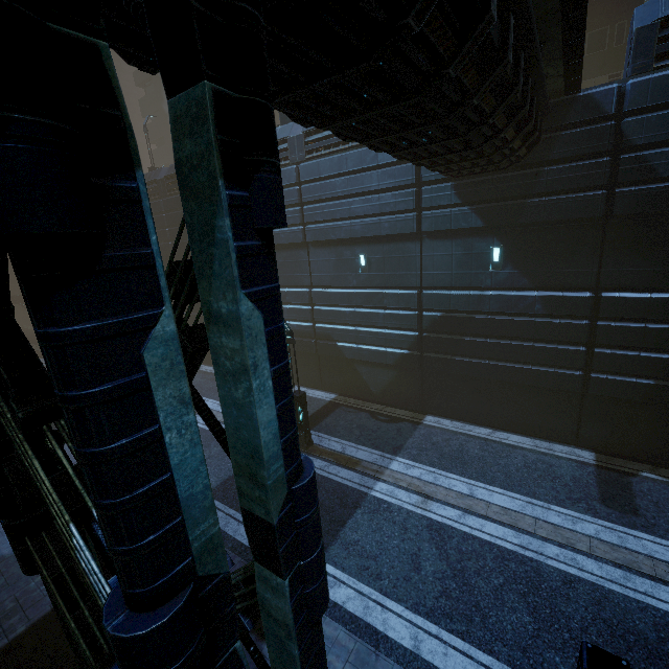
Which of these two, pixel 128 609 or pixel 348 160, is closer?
pixel 128 609

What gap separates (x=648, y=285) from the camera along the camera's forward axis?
1041 cm

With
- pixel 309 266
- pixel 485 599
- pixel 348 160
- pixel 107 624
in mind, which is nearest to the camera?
pixel 107 624

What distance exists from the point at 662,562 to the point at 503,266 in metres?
9.39

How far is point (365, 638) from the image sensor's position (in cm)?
724

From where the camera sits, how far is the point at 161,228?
23.9 m

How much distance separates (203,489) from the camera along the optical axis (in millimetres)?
1695

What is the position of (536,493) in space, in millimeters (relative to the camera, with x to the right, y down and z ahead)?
(6467, 5097, 10695)

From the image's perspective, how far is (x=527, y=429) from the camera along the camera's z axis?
1359 centimetres

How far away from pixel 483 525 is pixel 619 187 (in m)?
10.9

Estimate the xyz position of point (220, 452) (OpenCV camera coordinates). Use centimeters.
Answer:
(-490, 504, 1433)

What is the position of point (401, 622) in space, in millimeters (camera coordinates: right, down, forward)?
(1506, 6433, 7473)

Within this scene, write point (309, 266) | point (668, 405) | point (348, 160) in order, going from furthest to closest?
1. point (309, 266)
2. point (348, 160)
3. point (668, 405)

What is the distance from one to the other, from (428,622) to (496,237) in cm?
1179

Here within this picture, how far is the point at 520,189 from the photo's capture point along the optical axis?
1140 centimetres

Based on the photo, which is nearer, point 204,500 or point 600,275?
point 204,500

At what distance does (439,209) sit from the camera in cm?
1308

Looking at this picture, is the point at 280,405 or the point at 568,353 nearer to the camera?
the point at 280,405

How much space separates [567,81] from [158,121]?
156 feet

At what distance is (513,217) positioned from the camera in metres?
11.7

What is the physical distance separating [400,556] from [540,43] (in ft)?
41.1

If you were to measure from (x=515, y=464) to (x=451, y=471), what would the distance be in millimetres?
2387

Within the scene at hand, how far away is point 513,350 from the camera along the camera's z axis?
12883mm
